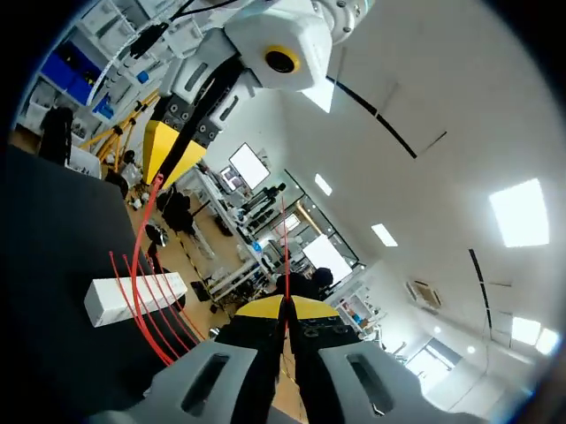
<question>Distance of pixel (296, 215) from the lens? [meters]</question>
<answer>6.299 meters</answer>
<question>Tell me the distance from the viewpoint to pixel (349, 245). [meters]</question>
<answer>6.114 meters</answer>
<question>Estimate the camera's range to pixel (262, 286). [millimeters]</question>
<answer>2982 millimeters</answer>
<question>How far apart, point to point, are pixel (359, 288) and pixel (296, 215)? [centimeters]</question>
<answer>319.3 centimeters</answer>
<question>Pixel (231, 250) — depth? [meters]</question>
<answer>3.605 meters</answer>
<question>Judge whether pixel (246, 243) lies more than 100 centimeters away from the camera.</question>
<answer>Yes</answer>
